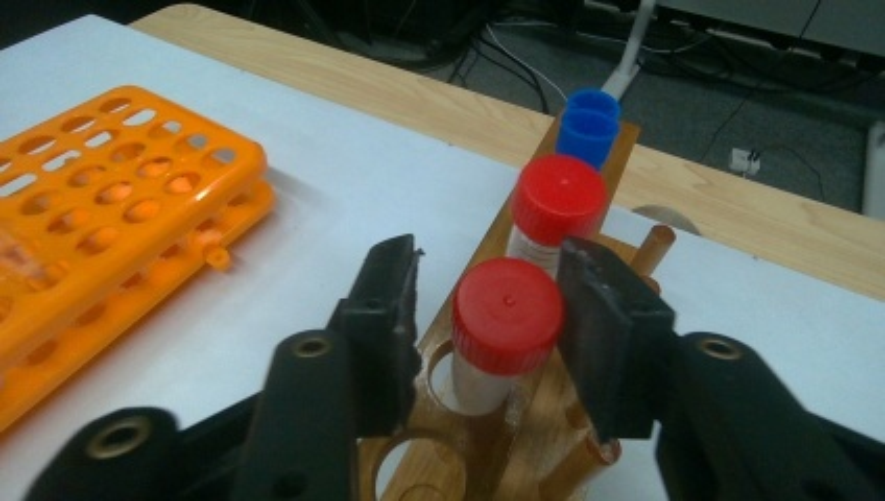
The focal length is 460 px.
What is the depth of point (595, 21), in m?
1.801
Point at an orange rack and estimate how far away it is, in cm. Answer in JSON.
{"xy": [136, 191], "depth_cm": 21.9}
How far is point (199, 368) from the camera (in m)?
0.213
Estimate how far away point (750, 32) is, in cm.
164.1
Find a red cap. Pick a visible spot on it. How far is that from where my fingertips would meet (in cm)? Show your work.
Where the fingertips would meet: pixel (477, 276), depth: about 11.2 cm
Red cap: pixel (508, 307), depth: about 7.0 cm
Forward = object depth - fingertip depth = 7.0 - 11.2 = -4.2 cm
Right of the fingertips: about 0.1 cm
Down from the fingertips: about 0.2 cm
Total distance = sqrt(forward^2 + right^2 + down^2) = sqrt((-4.2)^2 + 0.1^2 + 0.2^2) = 4.2 cm
